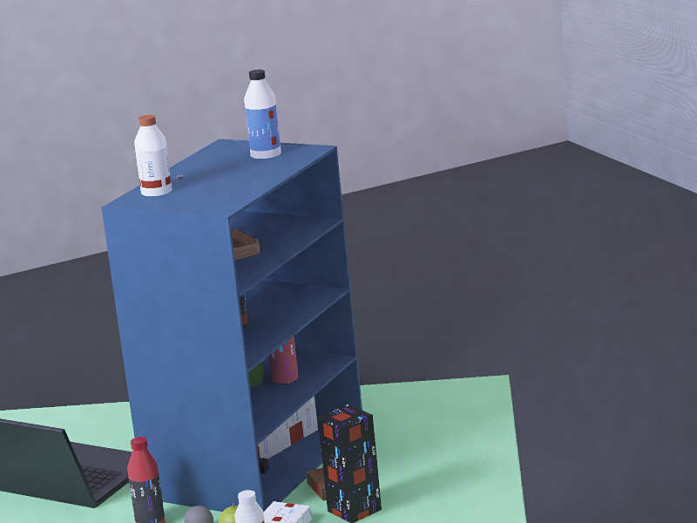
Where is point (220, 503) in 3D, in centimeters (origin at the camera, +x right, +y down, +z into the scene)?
(-23.7, 45.0, 351.6)

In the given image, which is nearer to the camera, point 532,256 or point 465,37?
point 532,256

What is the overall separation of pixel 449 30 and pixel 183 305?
4.37 m

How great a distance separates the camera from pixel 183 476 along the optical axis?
11.595 ft

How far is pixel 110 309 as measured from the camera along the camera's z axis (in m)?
6.61

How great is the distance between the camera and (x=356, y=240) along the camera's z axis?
7.05 meters

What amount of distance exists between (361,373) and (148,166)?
2.57m

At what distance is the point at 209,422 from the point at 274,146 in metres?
0.54

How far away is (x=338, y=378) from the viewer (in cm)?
380.4

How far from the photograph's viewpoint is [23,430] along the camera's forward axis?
351.5 cm

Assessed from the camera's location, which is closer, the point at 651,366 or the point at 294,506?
the point at 294,506

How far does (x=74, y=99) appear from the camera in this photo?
697.1 centimetres

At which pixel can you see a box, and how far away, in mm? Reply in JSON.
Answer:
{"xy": [349, 463], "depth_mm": 3395}

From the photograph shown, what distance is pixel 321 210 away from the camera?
368.0 cm

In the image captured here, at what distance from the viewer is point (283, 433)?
372.2 cm

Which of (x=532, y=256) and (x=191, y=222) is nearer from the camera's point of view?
(x=191, y=222)

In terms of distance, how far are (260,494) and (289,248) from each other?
0.46 meters

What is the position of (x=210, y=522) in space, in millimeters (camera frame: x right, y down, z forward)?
(-250, 473, 3424)
